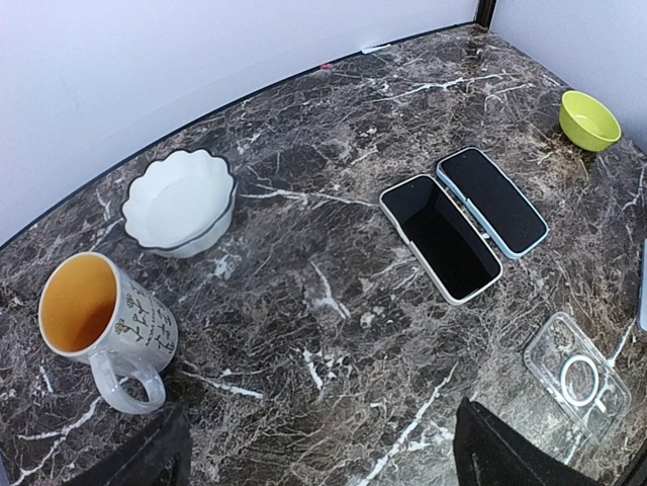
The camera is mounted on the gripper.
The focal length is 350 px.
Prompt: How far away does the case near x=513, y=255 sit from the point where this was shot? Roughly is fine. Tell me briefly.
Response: The depth is 340 mm.

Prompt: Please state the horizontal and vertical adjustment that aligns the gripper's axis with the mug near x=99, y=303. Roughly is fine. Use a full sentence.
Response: Move the gripper 204 mm to the left and 75 mm down.

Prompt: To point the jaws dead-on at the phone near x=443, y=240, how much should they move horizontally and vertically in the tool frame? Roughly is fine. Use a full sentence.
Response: The gripper should go 131 mm to the right and 51 mm down.

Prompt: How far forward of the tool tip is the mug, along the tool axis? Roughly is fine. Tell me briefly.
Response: Around 168 mm to go.

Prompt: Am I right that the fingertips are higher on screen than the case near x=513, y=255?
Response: No.

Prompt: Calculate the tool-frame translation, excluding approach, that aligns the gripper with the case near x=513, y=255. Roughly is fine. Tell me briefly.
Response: It's 214 mm to the right and 62 mm down.

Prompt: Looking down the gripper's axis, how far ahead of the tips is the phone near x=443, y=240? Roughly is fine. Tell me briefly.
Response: Roughly 259 mm.

